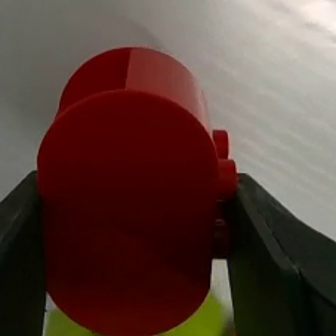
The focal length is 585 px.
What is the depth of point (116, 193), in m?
0.123
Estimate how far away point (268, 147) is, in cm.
17.3
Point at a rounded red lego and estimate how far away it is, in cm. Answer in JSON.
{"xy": [129, 205], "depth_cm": 12.4}
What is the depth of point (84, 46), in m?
0.161
